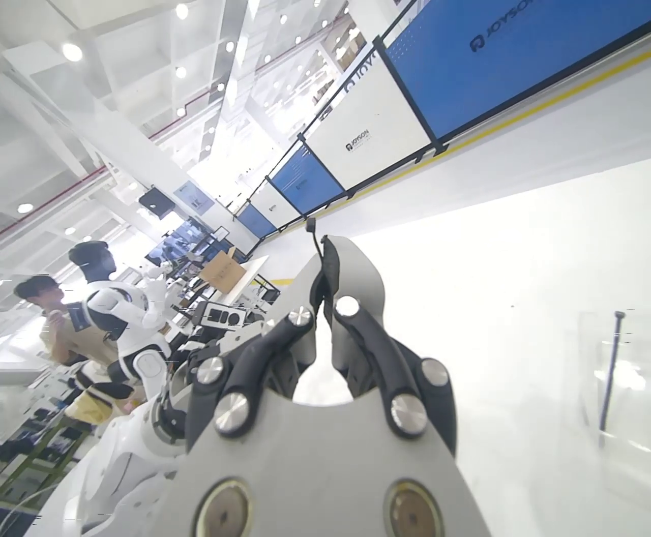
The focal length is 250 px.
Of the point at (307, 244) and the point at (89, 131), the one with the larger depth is the point at (89, 131).
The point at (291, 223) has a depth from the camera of 464 cm.
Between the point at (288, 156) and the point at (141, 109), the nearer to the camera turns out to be the point at (288, 156).
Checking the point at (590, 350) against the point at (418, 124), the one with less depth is the point at (590, 350).
